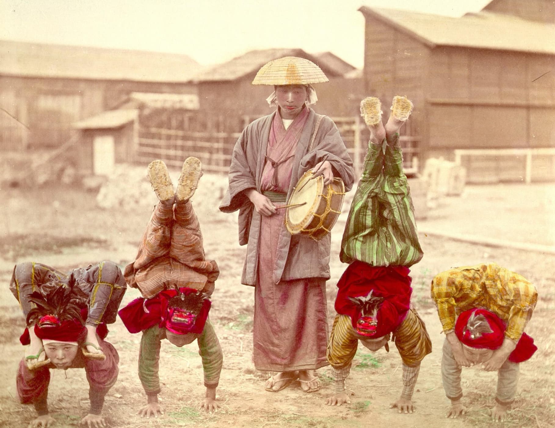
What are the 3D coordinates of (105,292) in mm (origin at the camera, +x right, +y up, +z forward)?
(-1081, -495, 4004)

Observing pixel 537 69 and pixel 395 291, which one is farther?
pixel 537 69

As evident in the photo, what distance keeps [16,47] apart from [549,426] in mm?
8690

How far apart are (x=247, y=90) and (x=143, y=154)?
2.55m

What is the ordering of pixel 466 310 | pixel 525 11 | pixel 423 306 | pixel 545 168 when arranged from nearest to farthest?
1. pixel 466 310
2. pixel 423 306
3. pixel 525 11
4. pixel 545 168

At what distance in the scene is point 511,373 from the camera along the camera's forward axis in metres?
3.98

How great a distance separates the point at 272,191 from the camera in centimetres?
444

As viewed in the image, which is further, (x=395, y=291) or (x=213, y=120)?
(x=213, y=120)

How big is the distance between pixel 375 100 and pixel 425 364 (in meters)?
2.52

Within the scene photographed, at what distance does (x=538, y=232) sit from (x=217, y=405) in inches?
250

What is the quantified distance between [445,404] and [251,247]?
1.74 metres

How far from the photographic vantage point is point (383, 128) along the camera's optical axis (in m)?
3.89

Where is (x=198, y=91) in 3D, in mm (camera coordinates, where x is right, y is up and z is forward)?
(-1437, 2229, 11539)

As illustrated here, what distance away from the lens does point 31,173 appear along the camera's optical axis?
43.5ft

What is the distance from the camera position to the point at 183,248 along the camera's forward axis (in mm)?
4004

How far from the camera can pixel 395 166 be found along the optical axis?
4.00 meters

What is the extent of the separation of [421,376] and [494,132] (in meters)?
6.46

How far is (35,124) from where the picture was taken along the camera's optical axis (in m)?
11.5

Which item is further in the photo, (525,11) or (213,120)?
(213,120)

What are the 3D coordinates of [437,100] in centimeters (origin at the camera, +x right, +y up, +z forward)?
(261, 185, 1038)

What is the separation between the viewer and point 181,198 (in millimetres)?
3797

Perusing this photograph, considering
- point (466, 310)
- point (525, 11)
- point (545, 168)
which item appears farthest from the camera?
point (545, 168)

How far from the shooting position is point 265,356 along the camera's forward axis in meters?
4.58
